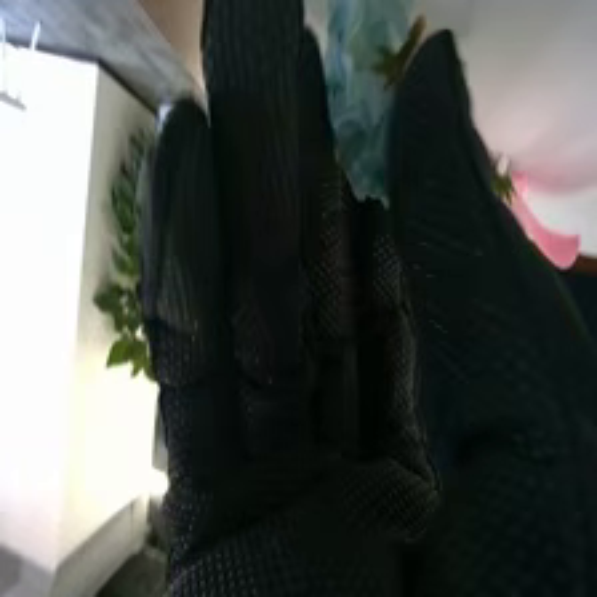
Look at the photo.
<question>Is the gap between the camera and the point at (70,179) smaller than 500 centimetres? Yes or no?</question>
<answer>yes</answer>
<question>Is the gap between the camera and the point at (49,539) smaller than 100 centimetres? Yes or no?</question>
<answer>no</answer>
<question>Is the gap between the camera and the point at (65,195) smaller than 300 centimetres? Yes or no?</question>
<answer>yes</answer>
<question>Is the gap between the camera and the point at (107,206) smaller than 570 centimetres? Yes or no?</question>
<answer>yes</answer>
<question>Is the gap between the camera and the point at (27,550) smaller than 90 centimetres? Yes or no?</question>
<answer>no</answer>
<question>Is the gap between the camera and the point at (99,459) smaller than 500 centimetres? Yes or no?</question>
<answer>yes</answer>
